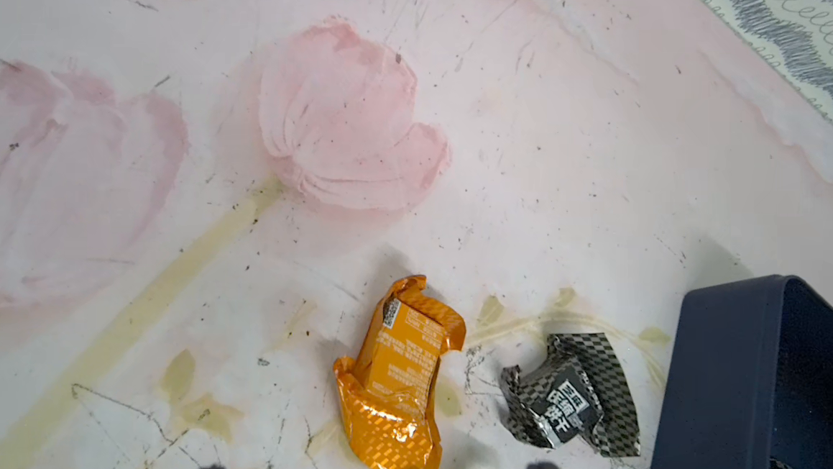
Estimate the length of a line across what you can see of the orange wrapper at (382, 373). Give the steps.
Physical size ≈ 4.7 cm
Opposite edges: (334, 364), (434, 384)
Size in the image = √((434 - 334)² + (384 - 364)²) = 102 px
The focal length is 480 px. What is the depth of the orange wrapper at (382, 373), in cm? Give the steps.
Depth = focal length × physical size / size in the image = 480 × 4.7 / 102 = 22.1 cm
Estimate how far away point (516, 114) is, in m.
0.32
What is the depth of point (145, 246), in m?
0.20
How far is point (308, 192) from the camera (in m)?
0.24
